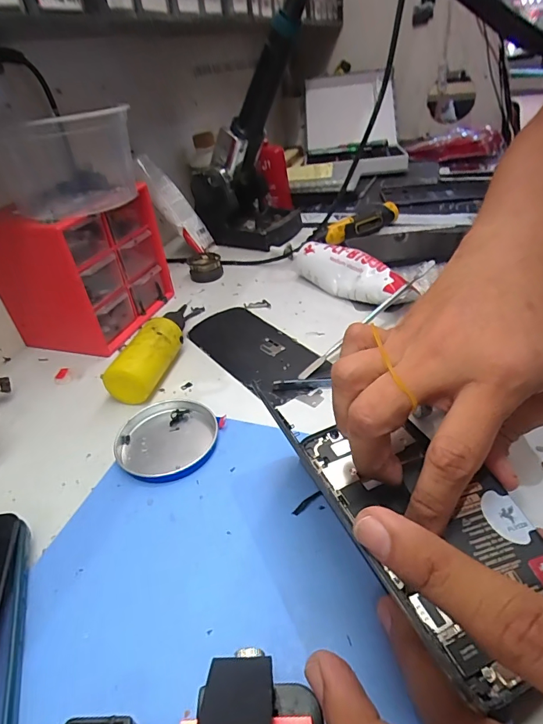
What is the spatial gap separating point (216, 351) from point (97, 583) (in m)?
0.203

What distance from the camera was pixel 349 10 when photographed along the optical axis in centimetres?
87.0

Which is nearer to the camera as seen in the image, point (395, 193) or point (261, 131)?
point (261, 131)

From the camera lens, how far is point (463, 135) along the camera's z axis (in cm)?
88.7

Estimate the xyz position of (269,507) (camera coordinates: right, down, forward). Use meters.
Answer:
(-0.001, 0.080, 0.231)

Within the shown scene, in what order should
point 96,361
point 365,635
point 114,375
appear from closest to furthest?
point 365,635 < point 114,375 < point 96,361

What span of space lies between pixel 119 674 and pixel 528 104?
1468 mm

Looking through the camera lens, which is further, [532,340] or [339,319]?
[339,319]

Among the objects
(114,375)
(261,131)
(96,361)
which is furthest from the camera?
(261,131)

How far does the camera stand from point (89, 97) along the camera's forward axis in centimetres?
49.6

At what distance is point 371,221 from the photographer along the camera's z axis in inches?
21.22

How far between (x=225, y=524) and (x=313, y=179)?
56.8 cm

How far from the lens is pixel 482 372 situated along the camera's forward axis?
0.185 metres

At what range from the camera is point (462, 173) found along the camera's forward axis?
2.366 feet

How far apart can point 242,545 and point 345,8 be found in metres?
1.052

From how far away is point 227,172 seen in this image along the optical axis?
535 mm

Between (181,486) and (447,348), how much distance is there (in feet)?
0.544

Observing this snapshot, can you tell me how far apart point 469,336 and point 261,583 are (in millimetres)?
151

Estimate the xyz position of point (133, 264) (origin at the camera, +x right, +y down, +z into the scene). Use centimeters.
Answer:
(-14.0, -9.9, 42.5)

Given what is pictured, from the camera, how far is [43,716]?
0.165 meters

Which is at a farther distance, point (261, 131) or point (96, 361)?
point (261, 131)

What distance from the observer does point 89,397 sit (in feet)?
1.109

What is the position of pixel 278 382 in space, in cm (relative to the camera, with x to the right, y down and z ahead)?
(0.5, 1.5, 31.6)
